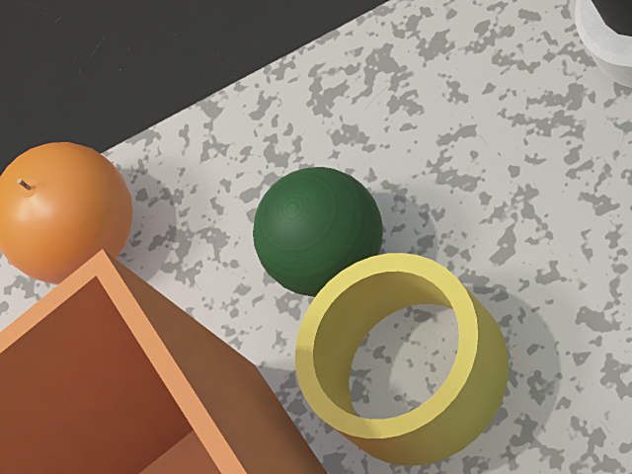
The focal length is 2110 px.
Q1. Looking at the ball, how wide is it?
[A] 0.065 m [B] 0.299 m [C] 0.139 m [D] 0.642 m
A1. A

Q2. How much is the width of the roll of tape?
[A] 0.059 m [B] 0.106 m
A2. B

